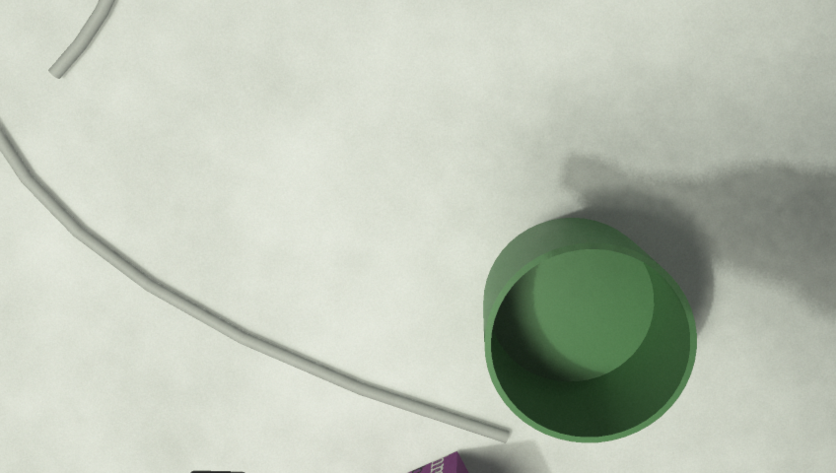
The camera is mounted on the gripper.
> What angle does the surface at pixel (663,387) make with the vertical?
0°
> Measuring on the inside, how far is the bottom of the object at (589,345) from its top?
53 mm
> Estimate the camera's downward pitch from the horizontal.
78°
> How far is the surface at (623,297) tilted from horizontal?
0°
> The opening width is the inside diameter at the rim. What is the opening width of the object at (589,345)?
71 mm
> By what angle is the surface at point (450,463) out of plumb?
0°
